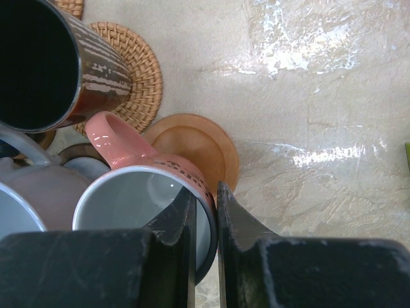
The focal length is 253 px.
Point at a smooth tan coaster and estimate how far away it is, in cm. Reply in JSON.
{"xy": [192, 144], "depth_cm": 20.8}
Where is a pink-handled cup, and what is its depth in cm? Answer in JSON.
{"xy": [138, 199], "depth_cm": 16.0}
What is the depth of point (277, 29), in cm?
18.4
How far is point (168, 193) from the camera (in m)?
0.17
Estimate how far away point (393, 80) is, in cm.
17.8
